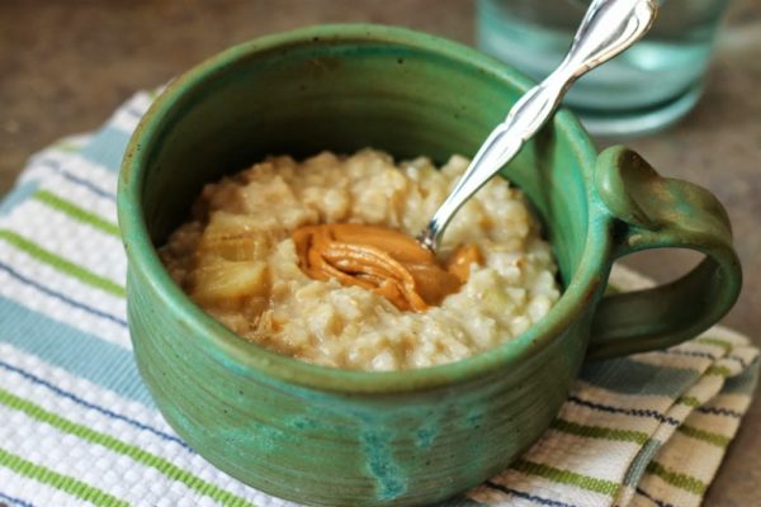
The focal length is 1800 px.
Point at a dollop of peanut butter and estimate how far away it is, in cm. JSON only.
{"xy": [382, 264], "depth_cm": 47.2}
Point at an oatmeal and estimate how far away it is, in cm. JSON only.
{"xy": [358, 313], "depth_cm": 44.8}
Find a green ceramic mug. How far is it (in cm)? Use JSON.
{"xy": [409, 406], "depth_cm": 41.4}
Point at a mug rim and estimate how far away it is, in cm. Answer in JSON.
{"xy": [326, 374], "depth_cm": 40.9}
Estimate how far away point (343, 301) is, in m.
0.451
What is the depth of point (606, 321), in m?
0.474
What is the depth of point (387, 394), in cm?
40.9
